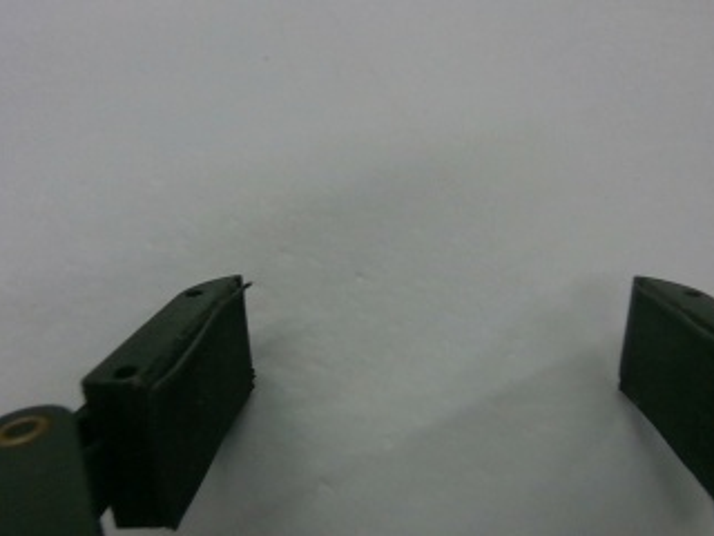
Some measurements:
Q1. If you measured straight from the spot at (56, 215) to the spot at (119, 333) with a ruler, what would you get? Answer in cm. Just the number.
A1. 3.9

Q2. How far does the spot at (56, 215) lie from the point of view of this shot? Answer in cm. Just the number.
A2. 12.5

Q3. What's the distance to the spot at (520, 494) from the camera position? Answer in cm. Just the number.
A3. 9.0

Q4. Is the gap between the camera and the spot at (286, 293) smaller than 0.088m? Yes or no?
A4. No

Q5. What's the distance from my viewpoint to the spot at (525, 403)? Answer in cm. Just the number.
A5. 9.8

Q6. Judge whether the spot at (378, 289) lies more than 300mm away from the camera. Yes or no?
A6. No

